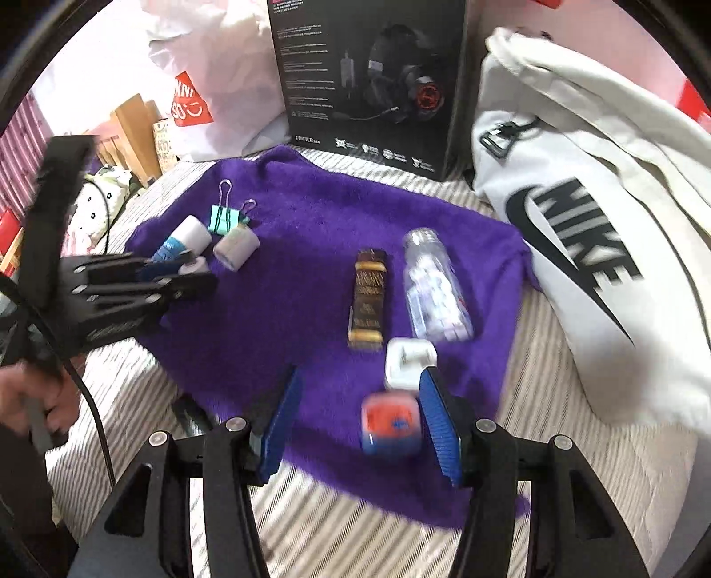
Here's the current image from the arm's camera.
- Could you tell me how far apart the spot at pixel (357, 479) and the spot at pixel (364, 432) really are (cm)? Round it.
- ~3 centimetres
- What's the camera depth reading for the spot at pixel (329, 74) (cm)? Round it.
- ~21 centimetres
- How far back from the lens is the spot at pixel (357, 479) (cm)? Round it.
- ~13 centimetres
